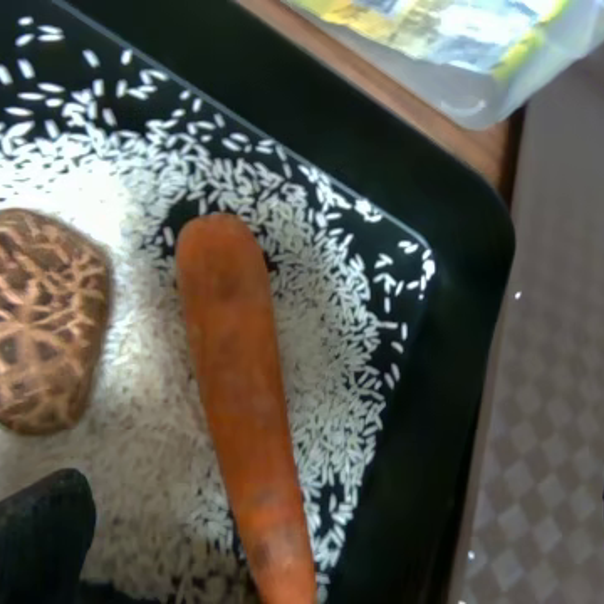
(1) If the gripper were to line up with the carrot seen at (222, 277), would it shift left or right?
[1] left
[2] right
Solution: 1
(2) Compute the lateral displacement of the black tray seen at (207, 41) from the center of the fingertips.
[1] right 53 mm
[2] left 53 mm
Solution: 2
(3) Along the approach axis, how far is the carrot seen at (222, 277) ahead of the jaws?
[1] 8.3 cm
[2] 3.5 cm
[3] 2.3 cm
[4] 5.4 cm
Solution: 1
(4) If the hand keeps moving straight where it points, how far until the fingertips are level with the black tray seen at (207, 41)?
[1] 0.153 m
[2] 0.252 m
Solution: 1
